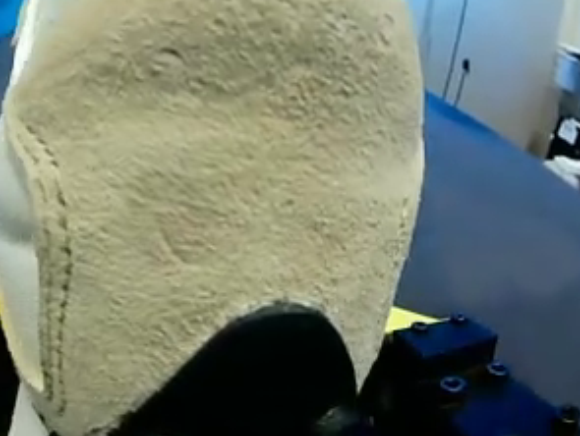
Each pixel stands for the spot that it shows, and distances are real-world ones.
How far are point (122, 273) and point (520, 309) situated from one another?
0.653 feet

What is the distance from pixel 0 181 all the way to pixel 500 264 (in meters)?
0.238

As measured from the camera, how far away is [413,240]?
0.224 m

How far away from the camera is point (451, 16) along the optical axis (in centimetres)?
213.9

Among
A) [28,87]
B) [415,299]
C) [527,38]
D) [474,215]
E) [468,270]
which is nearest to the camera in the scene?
[28,87]

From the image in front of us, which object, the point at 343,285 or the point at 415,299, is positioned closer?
the point at 343,285

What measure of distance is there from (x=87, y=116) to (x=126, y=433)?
1.80 inches

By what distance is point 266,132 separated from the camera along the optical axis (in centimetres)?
5.3

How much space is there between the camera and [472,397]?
0.066 meters

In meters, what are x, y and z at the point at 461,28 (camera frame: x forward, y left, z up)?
(2.181, -1.095, 1.053)

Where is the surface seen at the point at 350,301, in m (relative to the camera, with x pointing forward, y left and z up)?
(0.064, -0.010, -0.013)

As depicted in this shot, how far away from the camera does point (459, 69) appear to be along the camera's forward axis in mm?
2302

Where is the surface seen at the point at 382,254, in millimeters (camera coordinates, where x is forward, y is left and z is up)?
(66, -15, -6)

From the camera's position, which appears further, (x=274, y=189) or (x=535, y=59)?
(x=535, y=59)

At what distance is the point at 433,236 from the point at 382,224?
0.181 m

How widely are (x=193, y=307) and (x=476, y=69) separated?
2.711 metres

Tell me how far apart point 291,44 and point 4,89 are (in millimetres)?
361

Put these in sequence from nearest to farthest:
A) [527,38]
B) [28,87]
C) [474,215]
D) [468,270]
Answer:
[28,87] < [468,270] < [474,215] < [527,38]

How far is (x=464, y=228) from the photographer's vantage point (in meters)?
0.247

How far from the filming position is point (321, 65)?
0.053 m

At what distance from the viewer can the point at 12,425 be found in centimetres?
6.4

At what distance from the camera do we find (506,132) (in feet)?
8.380

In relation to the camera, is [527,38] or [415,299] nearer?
[415,299]
